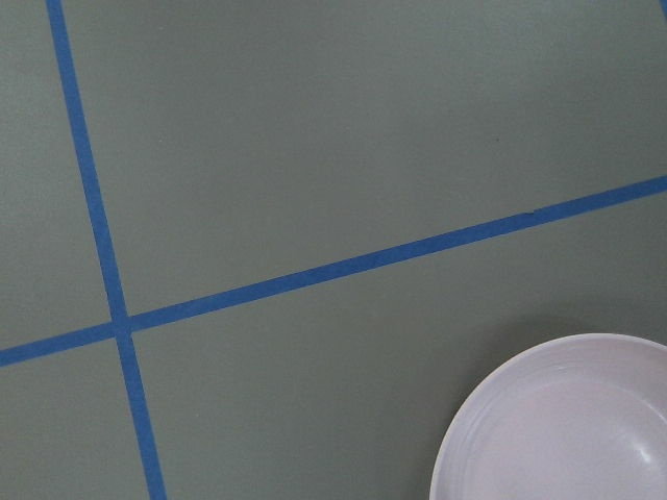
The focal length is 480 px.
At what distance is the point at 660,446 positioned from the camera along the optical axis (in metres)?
0.287

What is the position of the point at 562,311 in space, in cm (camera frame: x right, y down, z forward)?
(14.4, 3.8, 30.4)

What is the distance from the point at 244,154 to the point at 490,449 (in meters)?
0.238

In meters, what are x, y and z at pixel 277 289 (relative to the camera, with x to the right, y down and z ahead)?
(-0.035, 0.024, 0.307)

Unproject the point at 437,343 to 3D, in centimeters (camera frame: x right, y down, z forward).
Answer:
(6.5, 5.7, 30.3)

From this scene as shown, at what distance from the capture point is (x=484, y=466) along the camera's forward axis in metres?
0.288

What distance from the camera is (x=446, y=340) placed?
0.993ft

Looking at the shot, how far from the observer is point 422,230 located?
310 mm

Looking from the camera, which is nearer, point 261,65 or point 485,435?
point 485,435

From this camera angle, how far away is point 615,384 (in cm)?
28.9

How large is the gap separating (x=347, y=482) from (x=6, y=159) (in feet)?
0.988

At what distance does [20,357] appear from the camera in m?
0.303

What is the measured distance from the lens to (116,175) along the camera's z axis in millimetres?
315

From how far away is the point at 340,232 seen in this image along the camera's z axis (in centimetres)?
31.0

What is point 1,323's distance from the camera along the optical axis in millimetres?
306

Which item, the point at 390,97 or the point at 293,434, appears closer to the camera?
the point at 293,434

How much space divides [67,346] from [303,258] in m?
0.159

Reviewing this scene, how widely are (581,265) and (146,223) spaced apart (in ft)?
0.914

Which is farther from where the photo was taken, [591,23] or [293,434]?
[591,23]

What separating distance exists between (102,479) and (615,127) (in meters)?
0.394

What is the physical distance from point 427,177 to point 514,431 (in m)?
0.165
